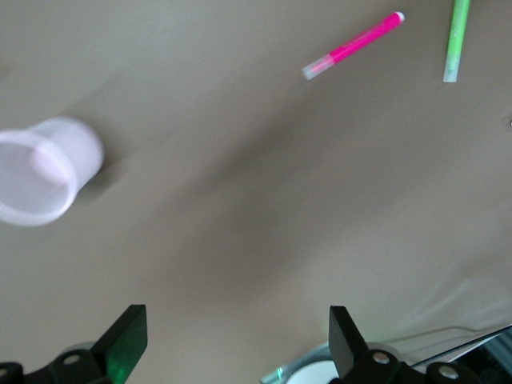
If the pink cup at pixel (x=39, y=171) were picked up and set down at the pink marker at pixel (x=351, y=44), which way would it have moved across the image: left or right?
=> Right
Should the gripper go down or up in the frame to widen its gap from the pink marker at pixel (x=351, y=44)?
=> Down
Determine whether the pink marker at pixel (x=351, y=44) is down or up from the pink cup at pixel (x=39, y=171) in the image.
=> Up
